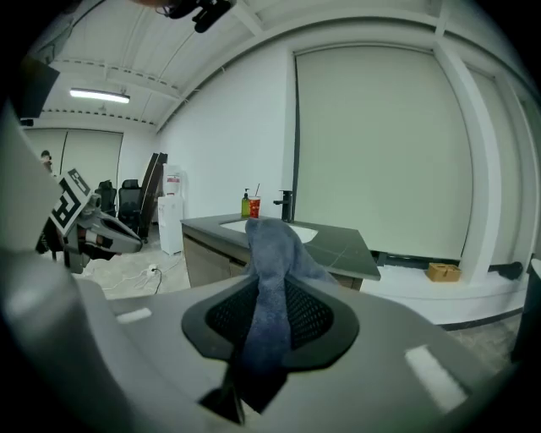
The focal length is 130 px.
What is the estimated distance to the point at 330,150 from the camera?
0.859m

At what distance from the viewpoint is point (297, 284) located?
0.294 feet

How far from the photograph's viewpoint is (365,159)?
2.448 ft

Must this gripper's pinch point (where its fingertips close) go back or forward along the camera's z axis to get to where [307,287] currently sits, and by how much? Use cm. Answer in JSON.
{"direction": "back", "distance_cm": 2.2}

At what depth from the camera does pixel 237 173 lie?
3.500ft

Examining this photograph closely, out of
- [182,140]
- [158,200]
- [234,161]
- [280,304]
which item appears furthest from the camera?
[182,140]

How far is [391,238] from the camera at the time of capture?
0.702 meters

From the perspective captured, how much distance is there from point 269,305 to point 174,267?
1.694 metres

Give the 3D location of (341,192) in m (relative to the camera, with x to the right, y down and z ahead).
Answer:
(0.481, -0.166, 0.865)

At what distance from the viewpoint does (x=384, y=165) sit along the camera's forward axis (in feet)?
2.245

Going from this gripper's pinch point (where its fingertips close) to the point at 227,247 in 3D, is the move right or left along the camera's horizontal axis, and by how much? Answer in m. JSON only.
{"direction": "left", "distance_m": 0.154}

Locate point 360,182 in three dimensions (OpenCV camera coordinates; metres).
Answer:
(0.602, -0.232, 0.786)

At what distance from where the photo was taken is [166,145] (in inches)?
76.58

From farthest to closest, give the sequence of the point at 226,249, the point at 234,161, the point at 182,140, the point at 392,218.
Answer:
the point at 182,140 > the point at 234,161 > the point at 392,218 > the point at 226,249

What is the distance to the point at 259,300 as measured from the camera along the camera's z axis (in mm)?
98

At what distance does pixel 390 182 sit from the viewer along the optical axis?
26.69 inches

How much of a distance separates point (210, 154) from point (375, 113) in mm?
1574

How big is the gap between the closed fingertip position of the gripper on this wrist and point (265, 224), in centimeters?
4.5

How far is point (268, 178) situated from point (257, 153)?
23.7 cm

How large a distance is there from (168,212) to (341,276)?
196.6cm

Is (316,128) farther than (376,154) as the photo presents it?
Yes

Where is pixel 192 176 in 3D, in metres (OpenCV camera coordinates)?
(-1.090, -0.505, 1.442)

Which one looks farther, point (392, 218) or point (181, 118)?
point (181, 118)

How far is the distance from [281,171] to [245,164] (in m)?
0.346

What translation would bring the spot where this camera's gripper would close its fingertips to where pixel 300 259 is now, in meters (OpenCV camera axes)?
(0.030, -0.012, 0.005)

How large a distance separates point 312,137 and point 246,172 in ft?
2.019

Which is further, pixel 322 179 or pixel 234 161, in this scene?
pixel 234 161
